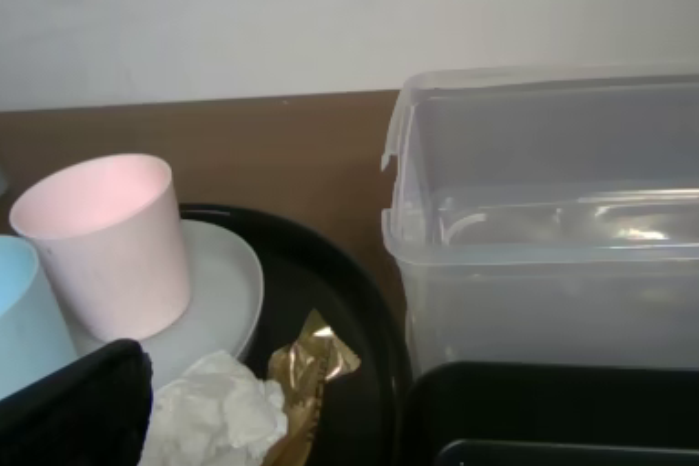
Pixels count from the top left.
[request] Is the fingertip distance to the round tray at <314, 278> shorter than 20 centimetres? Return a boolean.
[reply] False
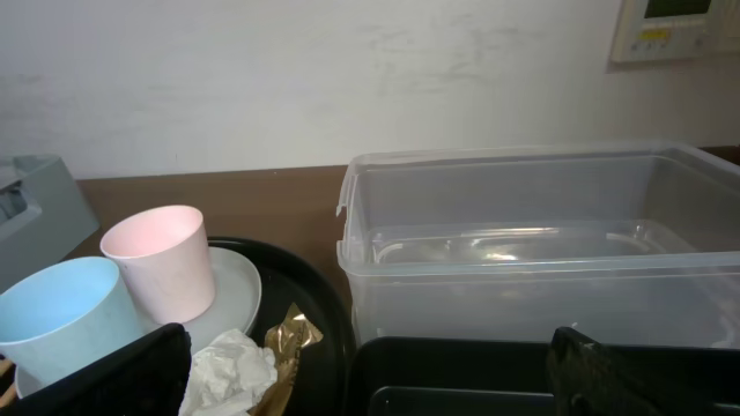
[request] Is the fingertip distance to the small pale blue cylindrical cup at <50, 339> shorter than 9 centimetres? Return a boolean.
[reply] False
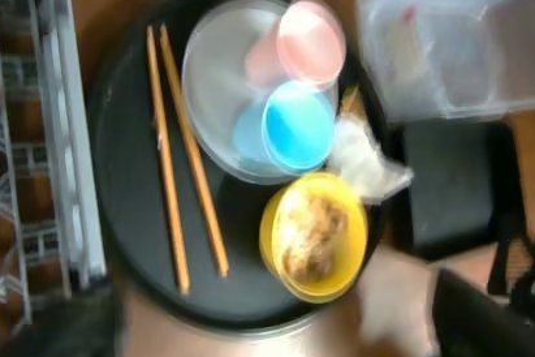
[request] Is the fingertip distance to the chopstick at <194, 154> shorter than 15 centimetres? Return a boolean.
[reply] False
